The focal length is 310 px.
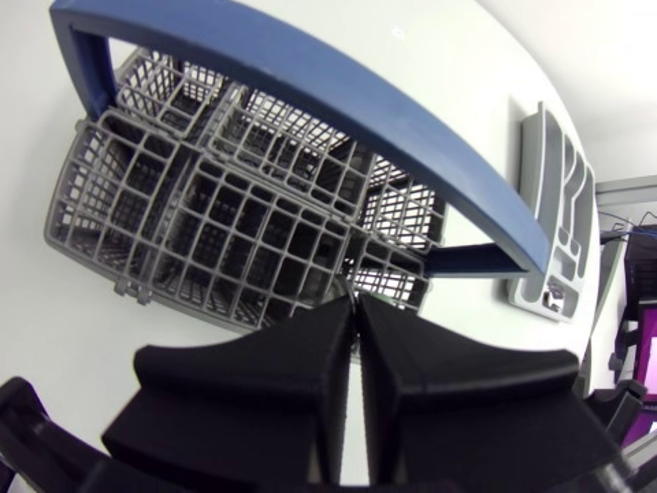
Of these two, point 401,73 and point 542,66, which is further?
point 542,66

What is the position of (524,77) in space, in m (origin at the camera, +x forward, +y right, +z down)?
(0.487, 0.411, -0.354)

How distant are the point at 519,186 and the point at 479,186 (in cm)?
46.5

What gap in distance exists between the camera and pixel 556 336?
506 millimetres

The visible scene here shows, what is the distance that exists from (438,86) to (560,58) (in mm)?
495

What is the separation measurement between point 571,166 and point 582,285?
0.826 feet

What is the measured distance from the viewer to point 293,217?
156 millimetres

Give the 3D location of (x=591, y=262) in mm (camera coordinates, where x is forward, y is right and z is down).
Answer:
(611, 700, 59)

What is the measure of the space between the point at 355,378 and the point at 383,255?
183mm

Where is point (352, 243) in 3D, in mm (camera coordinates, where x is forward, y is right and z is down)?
(176, 14, -2)

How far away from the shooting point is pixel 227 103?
0.484 feet

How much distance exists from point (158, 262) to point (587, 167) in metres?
0.78

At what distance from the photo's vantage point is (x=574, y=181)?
50.0 centimetres

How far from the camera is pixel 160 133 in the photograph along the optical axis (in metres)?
0.13

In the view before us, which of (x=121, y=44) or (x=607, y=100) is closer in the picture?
(x=121, y=44)

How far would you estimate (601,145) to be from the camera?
716 mm

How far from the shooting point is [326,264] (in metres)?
0.17

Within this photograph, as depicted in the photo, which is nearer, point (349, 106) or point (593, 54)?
point (349, 106)

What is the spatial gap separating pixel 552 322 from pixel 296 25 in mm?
671

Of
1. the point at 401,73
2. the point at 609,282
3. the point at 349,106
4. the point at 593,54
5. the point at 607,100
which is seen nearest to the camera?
the point at 349,106

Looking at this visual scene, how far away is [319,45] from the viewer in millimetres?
58

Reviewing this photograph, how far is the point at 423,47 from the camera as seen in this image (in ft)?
1.18

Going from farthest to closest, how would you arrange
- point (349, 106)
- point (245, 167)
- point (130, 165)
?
point (245, 167)
point (130, 165)
point (349, 106)
